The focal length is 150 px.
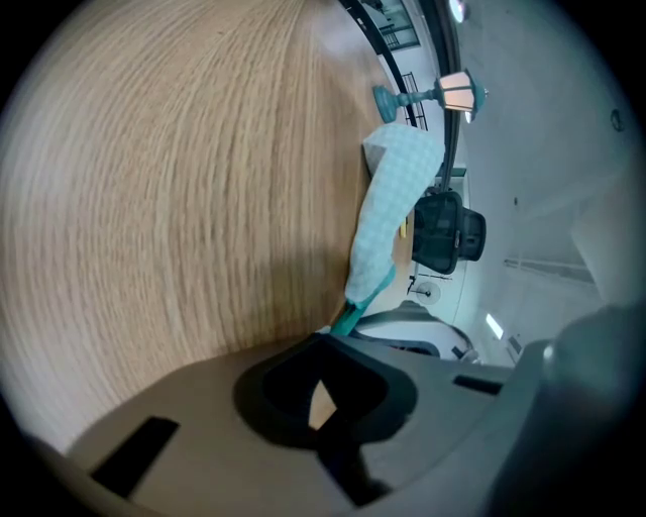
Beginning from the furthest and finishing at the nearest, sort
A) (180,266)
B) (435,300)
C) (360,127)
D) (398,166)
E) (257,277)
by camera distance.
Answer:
1. (435,300)
2. (360,127)
3. (398,166)
4. (257,277)
5. (180,266)

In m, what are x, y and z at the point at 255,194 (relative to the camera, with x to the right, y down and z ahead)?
(-0.029, -0.028, 0.061)

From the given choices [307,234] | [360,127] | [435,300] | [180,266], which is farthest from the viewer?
[435,300]

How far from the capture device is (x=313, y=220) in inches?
3.66

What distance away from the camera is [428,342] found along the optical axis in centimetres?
10.4

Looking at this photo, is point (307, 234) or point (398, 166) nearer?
point (307, 234)

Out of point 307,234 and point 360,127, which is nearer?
point 307,234

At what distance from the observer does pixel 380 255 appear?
0.432ft

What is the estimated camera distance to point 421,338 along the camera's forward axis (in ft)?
0.348

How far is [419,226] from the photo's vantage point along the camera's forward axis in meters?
0.897

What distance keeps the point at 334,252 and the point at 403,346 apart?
100 mm

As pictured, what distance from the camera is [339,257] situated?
12.2 centimetres

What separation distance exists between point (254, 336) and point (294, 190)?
0.079m

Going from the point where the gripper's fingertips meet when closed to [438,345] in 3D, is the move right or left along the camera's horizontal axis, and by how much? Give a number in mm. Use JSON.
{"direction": "right", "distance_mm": 93}

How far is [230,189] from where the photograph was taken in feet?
0.172

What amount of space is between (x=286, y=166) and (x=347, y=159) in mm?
72

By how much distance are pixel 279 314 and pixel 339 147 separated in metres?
0.129

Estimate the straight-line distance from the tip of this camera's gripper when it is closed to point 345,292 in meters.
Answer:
0.036

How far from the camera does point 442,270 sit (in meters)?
0.807

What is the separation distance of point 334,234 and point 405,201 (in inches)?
2.96

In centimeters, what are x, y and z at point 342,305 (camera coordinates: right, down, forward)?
(2.0, 4.4, 13.7)

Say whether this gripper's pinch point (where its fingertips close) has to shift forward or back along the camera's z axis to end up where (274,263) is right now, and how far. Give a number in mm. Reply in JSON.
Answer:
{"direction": "back", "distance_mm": 36}

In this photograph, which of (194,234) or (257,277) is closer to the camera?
(194,234)

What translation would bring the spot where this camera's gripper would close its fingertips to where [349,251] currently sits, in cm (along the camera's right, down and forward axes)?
(1.7, -5.9, 2.5)

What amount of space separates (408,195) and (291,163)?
4.17 inches

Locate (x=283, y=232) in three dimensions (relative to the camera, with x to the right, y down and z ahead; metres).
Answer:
(-0.020, -0.013, 0.076)

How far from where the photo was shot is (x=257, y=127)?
0.180ft
